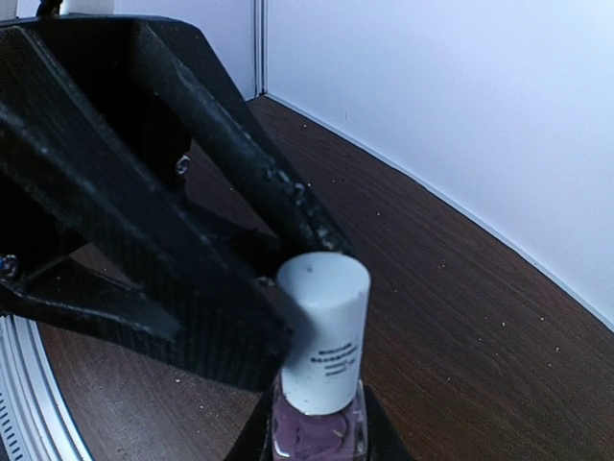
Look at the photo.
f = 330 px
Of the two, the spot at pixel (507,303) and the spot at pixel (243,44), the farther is the spot at pixel (243,44).
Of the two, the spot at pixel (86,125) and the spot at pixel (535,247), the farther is the spot at pixel (535,247).
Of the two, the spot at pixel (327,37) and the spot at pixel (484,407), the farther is the spot at pixel (327,37).
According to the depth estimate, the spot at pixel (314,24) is 0.640 m from the camera.
